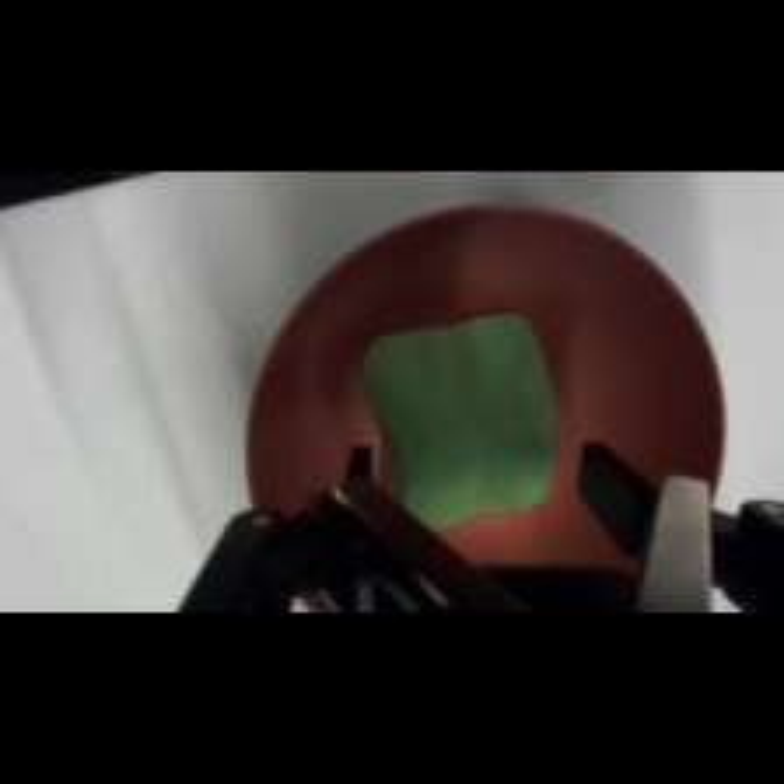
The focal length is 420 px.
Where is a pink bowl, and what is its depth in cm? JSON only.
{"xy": [299, 376], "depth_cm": 16.3}
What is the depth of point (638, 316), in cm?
16.5
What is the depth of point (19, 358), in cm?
19.0
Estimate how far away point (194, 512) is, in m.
0.208
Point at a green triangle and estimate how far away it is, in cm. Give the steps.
Location: (463, 421)
Opposite edges: (442, 326), (489, 513)
Size in the image = sqrt((489 - 442)^2 + (513 - 326)^2) = 193 px
Real size ≈ 8.8 cm
Distance = focal length * real size / size in the image = 420 * 8.8 / 193 = 19.2 cm
